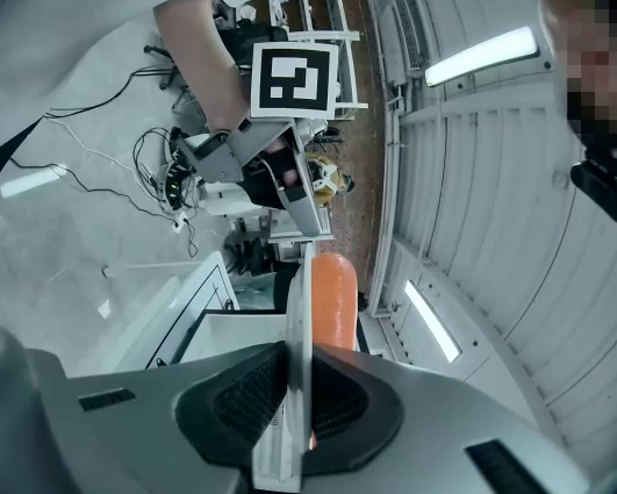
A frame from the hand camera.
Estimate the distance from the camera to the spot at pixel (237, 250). About 8.8 ft.
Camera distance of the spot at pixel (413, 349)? About 8.3 ft.
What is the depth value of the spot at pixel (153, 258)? About 3.4 ft.
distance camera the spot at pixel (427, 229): About 6.7 ft.
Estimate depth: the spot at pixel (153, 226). About 3.5 ft.
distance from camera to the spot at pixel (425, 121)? About 6.2 ft.
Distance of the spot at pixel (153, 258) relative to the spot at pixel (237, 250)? About 5.3 ft.
